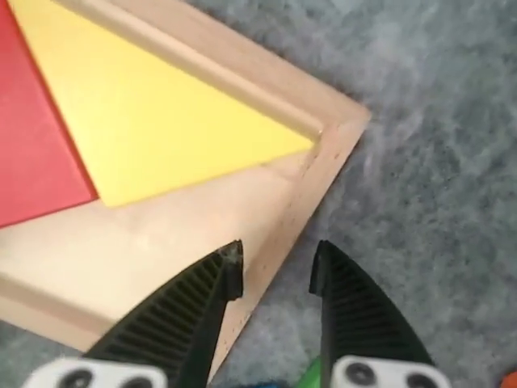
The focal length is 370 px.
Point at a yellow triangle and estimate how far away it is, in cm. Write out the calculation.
Location: (153, 121)
Endpoints: (98, 192), (165, 62)
Size in the image = sqrt((165 - 98)**2 + (192 - 62)**2) = 146 px
Physical size ~ 4.6 cm
Depth = focal length * physical size / size in the image = 370 * 4.6 / 146 = 11.7 cm
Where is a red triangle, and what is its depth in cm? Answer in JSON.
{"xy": [33, 153], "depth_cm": 11.2}
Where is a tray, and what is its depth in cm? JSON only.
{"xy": [279, 77], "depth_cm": 10.9}
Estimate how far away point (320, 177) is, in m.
0.121
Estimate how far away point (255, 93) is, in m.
0.111
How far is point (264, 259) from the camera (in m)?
0.132
